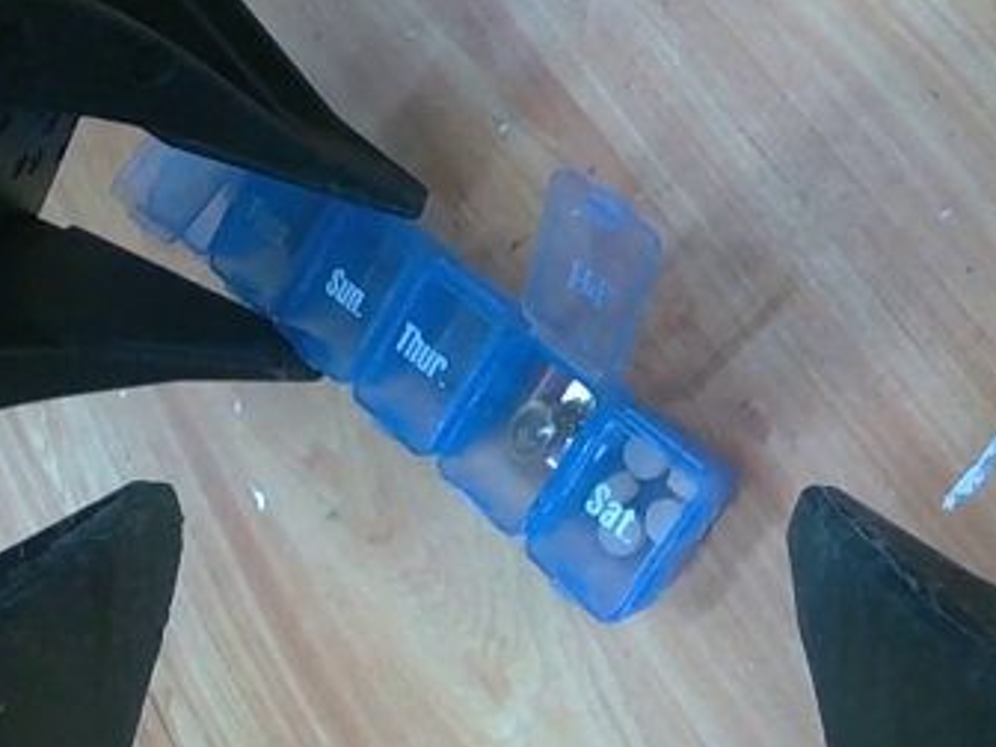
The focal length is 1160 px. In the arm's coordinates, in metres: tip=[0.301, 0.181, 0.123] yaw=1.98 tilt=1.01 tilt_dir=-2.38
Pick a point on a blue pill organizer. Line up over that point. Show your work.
Blue pill organizer: at (490, 386)
Spot straight below the gripper: (721, 487)
Gap right in the image ≈ -0.051 m
Gap up in the image ≈ 0.021 m
Image right, in the arm's axes = (cos(yaw), sin(yaw)) = (cos(1.98), sin(1.98)) = (-0.398, 0.917)
Image up, in the arm's axes = (-sin(yaw), cos(yaw)) = (-0.917, -0.398)
Move = gap right · image right + gap up · image up = -0.051 · (-0.398, 0.917) + 0.021 · (-0.917, -0.398) = (0.001, -0.055) m
Target = tip + move = (0.301, 0.181) + (0.001, -0.055) = (0.302, 0.126) m
Length of the move = √(0.001² + (-0.055)²) = 0.055 m
Lined up before the move (within 0.02 m)? 0.055 ≥ 0.02, so no
